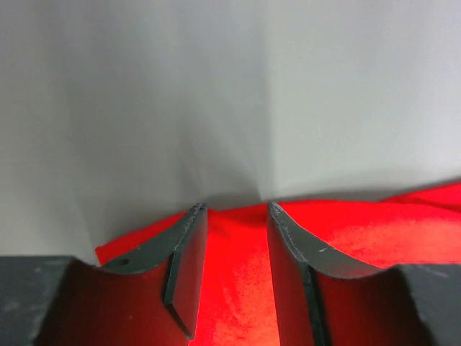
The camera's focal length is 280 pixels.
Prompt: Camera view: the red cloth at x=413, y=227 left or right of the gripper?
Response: right

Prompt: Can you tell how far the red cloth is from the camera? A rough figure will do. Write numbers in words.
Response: seventeen centimetres

